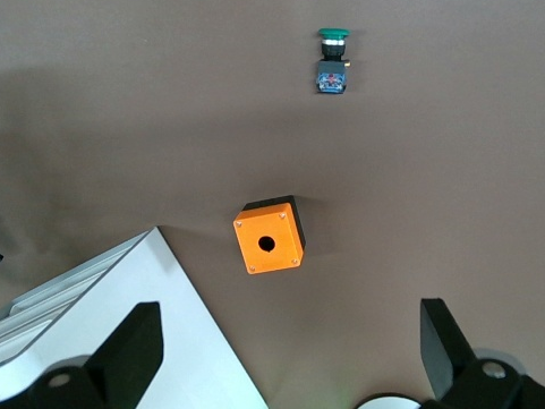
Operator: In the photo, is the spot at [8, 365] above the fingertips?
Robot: No
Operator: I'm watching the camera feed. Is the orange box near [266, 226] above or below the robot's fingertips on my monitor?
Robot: Above
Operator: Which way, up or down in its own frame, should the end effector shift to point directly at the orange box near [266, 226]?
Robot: Down
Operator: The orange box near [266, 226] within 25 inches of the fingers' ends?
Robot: Yes
